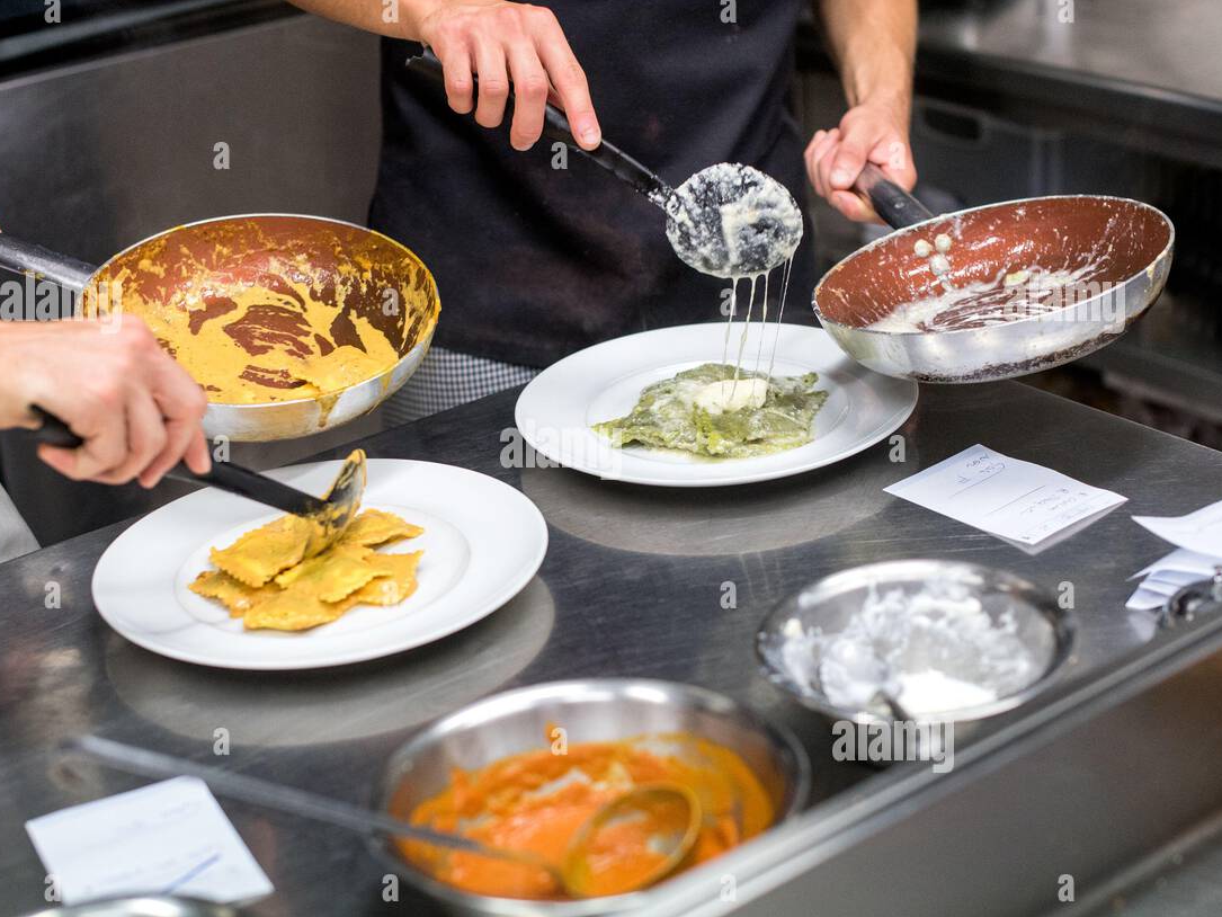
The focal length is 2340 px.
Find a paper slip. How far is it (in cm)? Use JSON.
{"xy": [146, 846], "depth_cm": 126.9}
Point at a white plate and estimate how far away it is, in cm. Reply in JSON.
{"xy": [444, 597], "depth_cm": 144.2}
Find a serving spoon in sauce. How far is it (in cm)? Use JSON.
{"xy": [570, 875], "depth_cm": 119.9}
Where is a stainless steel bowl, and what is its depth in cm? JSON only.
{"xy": [581, 724], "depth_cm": 129.6}
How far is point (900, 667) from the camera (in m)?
1.325
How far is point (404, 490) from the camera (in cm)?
158.6
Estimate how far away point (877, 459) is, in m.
1.617
